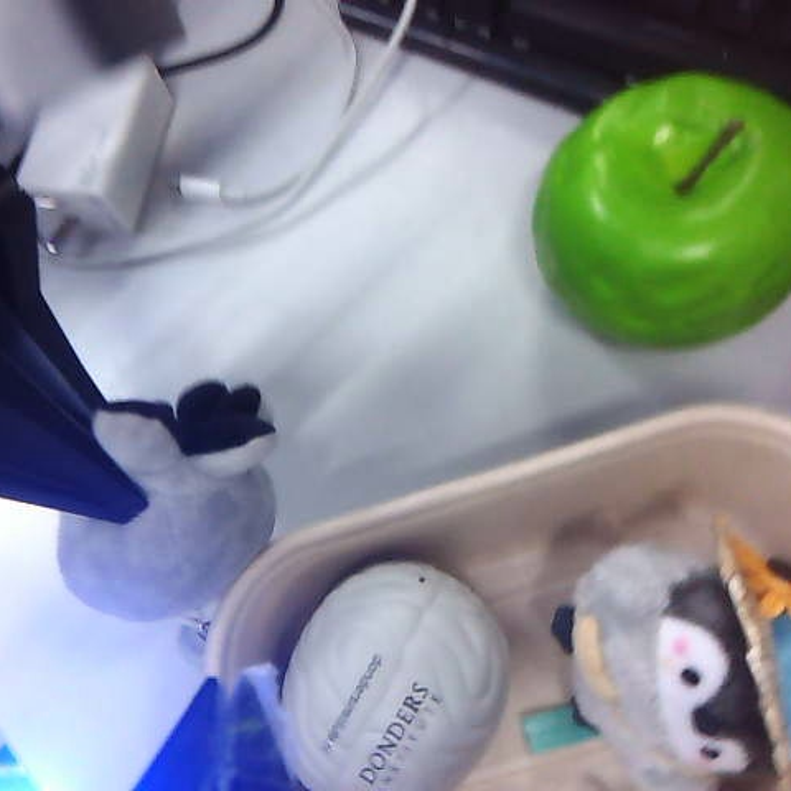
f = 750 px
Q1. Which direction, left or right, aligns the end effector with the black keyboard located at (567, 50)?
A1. right

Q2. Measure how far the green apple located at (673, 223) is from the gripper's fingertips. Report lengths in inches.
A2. 7 inches

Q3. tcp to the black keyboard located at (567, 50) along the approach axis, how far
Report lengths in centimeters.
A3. 24 centimeters

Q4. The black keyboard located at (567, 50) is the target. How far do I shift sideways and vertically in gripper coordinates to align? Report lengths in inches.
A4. right: 4 inches and up: 2 inches

